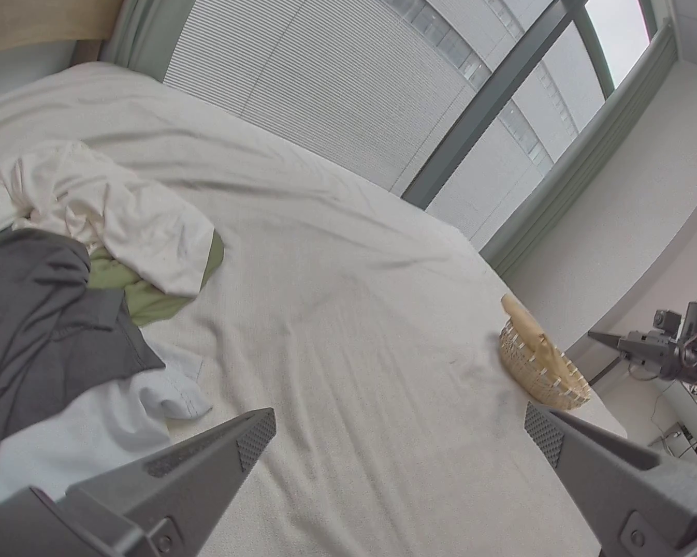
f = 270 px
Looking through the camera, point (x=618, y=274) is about 1255 mm away.
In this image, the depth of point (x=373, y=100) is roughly 1101 mm.
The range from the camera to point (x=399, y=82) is 1067 mm.
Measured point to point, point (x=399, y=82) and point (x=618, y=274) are 1842 mm apart.
